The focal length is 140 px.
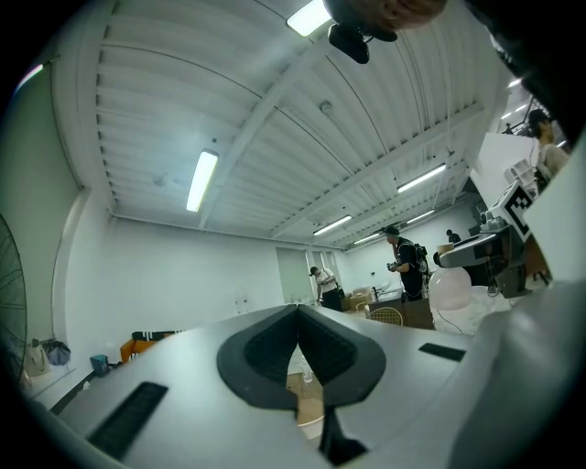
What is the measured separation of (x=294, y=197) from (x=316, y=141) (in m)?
1.280

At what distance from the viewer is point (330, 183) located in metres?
2.553

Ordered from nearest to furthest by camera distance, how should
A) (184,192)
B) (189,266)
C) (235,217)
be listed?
(184,192), (189,266), (235,217)

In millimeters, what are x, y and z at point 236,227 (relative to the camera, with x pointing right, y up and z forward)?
(-1514, 184, 3349)

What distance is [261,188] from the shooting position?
235.2 centimetres

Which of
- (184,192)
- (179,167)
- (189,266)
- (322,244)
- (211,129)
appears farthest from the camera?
(322,244)

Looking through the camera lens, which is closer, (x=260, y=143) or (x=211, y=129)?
(x=211, y=129)

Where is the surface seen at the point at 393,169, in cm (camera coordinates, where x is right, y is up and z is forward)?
(197.0, 134.5, 233.6)

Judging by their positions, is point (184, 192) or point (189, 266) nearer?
point (184, 192)

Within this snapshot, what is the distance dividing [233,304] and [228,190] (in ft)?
7.747

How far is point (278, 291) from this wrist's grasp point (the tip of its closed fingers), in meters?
3.906

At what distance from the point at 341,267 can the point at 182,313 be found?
17.947 ft

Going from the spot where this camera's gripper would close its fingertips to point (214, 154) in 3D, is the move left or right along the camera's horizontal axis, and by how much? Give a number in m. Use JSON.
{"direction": "left", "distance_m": 0.836}

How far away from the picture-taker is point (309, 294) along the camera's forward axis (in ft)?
14.578

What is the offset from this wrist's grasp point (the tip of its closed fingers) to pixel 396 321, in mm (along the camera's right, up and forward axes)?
(1181, -970, 1164)

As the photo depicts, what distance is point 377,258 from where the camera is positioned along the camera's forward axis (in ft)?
17.470

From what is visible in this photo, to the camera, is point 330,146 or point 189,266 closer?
point 330,146

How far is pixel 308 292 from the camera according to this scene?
4433 millimetres

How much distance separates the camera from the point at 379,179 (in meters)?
2.643

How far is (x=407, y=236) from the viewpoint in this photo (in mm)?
4768

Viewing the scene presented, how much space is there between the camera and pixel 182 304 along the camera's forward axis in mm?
2019

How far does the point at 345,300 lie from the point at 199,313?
4.572 meters

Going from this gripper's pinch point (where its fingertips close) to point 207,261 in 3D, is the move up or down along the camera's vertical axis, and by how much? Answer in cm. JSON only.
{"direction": "down", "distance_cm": 52.8}

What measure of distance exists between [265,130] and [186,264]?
279.2 centimetres

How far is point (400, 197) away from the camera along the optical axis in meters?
3.347

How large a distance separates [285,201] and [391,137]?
2238mm

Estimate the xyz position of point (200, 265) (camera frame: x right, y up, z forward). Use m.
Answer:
(-2.034, -0.641, 2.554)
